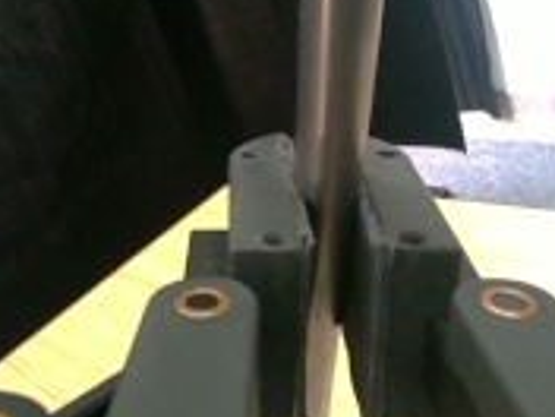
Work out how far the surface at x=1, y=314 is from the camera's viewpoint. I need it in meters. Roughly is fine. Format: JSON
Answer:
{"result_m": 1.3}
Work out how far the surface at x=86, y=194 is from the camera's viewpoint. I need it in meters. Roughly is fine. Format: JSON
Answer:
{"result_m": 1.4}
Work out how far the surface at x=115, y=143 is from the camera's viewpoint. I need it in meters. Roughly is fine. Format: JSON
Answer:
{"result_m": 1.4}
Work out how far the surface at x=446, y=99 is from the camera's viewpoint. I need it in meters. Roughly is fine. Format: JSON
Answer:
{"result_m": 1.5}
